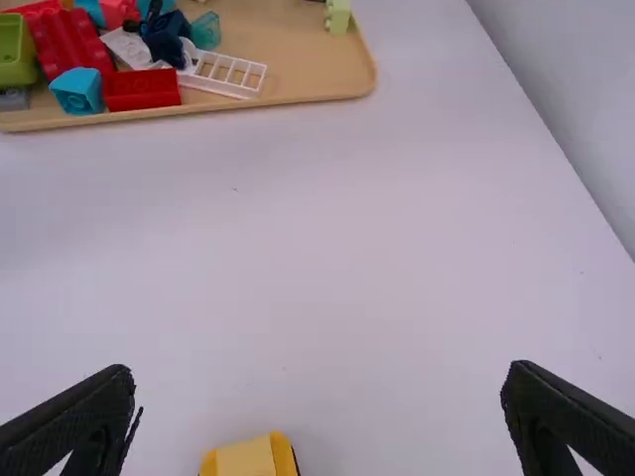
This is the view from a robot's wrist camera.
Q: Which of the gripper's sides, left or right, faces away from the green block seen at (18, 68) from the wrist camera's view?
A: right
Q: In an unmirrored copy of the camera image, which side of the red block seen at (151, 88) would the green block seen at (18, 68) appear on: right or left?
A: left
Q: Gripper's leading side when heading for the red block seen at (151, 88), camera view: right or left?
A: left
